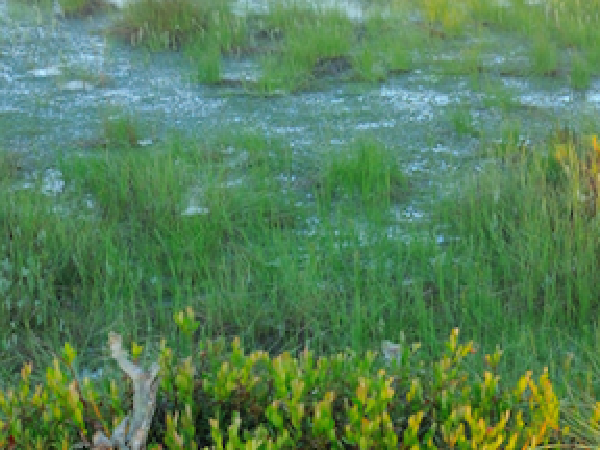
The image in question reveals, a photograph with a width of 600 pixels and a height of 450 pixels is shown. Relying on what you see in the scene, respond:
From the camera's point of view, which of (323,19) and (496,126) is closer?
(496,126)

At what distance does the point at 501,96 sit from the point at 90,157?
2.88 m

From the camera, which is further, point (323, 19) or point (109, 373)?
point (323, 19)

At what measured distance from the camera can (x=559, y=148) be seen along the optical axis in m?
5.29

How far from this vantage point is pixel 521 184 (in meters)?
5.19

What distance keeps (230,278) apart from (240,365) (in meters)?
1.65

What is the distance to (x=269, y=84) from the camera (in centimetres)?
788

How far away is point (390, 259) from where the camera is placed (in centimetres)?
473

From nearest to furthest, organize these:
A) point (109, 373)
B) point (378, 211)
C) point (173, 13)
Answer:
point (109, 373)
point (378, 211)
point (173, 13)

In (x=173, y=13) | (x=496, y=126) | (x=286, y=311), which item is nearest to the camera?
(x=286, y=311)

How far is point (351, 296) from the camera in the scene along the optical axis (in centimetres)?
438

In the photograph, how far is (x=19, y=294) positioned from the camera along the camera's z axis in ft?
14.7

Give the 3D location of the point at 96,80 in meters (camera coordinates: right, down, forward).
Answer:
(-1.61, -1.18, 8.32)

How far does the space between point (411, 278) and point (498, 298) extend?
457mm

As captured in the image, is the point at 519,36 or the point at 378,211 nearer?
the point at 378,211

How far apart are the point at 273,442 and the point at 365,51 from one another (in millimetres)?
6254

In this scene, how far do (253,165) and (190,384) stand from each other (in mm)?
3442

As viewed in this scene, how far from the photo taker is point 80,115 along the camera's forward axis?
291 inches

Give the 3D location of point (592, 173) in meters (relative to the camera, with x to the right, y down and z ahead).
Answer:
(1.47, -0.25, 4.95)

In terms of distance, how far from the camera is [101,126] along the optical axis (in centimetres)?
708

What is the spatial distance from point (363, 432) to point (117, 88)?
599 cm

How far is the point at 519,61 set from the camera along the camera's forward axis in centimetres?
813

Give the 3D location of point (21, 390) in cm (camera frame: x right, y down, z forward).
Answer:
(-73, 43, 288)
